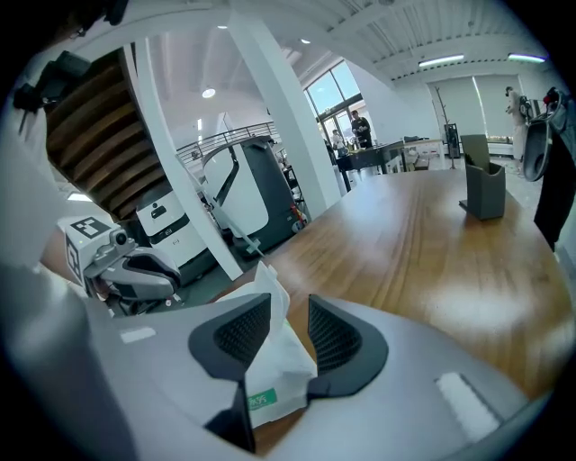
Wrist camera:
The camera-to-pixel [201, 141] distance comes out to 489 cm.
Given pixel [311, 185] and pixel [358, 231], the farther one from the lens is pixel [311, 185].
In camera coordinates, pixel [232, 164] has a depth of 103 cm.
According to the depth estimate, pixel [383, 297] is 15 cm from the camera.
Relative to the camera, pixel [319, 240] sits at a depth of 33 cm.
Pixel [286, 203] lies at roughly 131 cm from the camera.
